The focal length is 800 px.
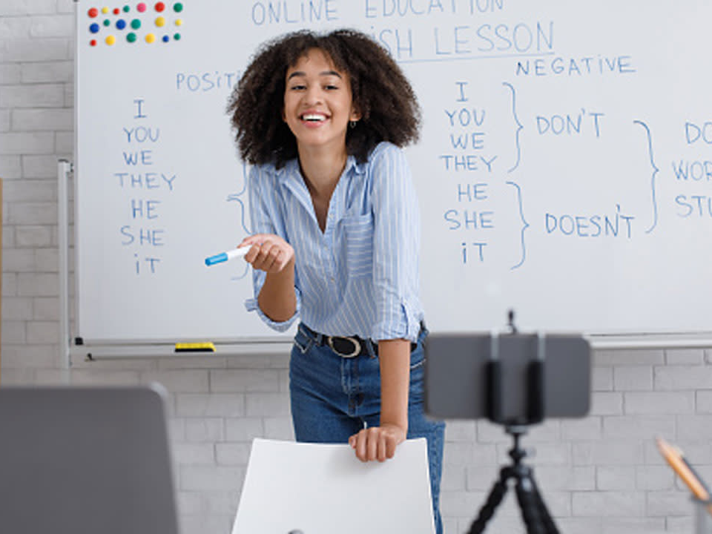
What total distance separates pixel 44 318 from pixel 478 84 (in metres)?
1.64

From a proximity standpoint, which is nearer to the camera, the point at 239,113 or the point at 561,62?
the point at 239,113

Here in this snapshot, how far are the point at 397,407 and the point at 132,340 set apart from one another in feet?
5.02

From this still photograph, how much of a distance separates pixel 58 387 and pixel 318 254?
876 millimetres

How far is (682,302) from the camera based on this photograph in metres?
2.30

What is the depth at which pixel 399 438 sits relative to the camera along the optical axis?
1052mm

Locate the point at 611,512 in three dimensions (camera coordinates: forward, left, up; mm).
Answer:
(2535, -817, -784)

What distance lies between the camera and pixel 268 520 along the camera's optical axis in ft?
3.14

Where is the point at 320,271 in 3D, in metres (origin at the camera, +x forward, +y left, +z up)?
(1.36, 0.06, -0.01)

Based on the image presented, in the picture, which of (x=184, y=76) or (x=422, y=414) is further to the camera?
(x=184, y=76)

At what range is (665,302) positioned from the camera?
7.57ft

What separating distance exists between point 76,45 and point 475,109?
1276mm

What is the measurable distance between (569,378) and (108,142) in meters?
2.22

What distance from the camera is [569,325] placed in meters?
2.33

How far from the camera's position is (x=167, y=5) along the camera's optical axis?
2.53 meters

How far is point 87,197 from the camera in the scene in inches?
99.6

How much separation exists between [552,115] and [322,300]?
1305 mm

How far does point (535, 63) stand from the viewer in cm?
239

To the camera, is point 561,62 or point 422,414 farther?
point 561,62

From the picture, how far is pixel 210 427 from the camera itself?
269cm

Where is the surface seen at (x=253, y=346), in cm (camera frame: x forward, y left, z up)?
(243, 31, -24)
